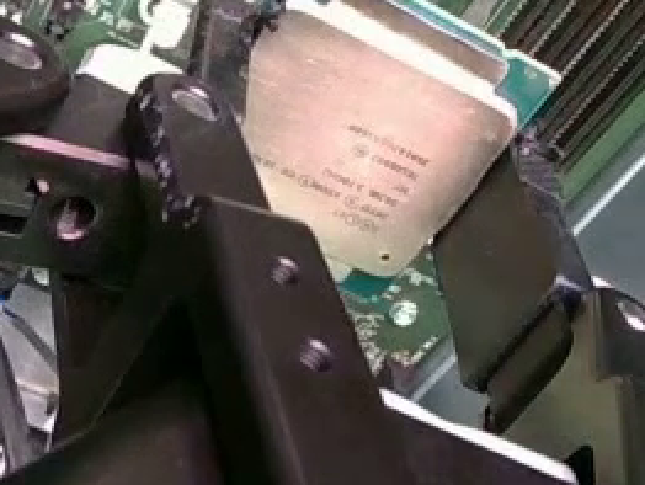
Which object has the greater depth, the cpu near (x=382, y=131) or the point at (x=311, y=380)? The cpu near (x=382, y=131).
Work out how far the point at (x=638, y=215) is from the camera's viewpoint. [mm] Around 238 mm.
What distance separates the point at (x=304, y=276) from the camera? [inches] Around 3.5 in.
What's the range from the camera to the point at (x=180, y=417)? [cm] Around 7.7 cm.
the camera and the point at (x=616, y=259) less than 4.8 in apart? No.
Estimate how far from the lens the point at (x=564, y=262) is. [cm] Around 13.2 cm.
